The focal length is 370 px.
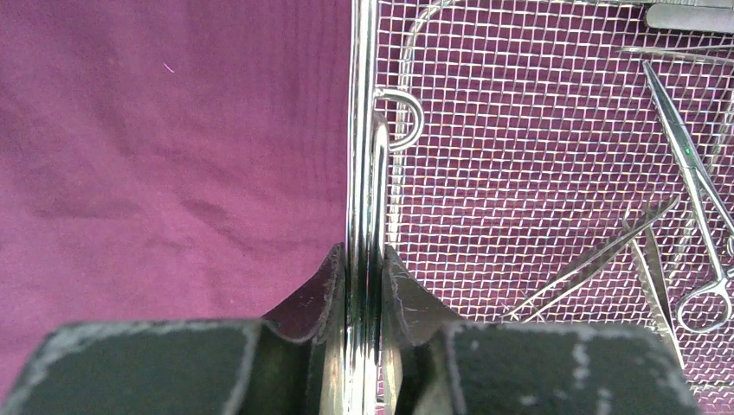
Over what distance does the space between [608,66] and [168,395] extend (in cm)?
19.7

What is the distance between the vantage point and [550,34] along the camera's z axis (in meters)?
0.155

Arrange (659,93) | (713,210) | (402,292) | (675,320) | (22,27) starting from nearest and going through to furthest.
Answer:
1. (402,292)
2. (22,27)
3. (659,93)
4. (713,210)
5. (675,320)

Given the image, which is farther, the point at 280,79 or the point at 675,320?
the point at 675,320

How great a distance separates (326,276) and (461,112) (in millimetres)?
100

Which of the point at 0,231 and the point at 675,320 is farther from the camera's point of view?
the point at 675,320

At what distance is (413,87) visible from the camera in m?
0.159

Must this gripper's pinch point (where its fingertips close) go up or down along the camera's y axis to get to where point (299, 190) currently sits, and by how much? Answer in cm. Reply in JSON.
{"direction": "up", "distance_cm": 2.7}

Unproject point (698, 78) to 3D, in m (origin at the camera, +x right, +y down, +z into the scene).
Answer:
(0.149, -0.059, 0.167)

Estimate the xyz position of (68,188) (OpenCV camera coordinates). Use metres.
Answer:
(-0.141, -0.010, 0.173)

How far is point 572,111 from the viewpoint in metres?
0.170

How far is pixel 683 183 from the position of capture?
0.187m

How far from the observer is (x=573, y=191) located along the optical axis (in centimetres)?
18.5

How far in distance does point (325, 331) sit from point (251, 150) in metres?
0.123

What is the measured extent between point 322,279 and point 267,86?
0.096 metres

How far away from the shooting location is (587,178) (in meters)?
0.184

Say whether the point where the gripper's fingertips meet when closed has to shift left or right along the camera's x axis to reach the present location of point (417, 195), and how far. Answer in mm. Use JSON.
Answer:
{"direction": "right", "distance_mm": 25}

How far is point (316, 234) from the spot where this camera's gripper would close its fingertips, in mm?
49

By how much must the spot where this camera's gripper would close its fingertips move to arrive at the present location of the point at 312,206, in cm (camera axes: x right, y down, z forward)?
(-2.6, -1.9, 3.5)

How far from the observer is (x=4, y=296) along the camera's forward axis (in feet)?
0.642

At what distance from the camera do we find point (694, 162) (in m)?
0.182

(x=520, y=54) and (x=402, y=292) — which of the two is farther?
(x=520, y=54)

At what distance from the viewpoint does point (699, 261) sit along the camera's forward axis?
0.680ft

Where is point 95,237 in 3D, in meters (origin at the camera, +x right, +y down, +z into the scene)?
(-0.137, 0.014, 0.185)

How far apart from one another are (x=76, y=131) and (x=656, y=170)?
0.275 meters

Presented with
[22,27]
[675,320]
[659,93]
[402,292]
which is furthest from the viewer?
[675,320]

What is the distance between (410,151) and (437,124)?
0.056 ft
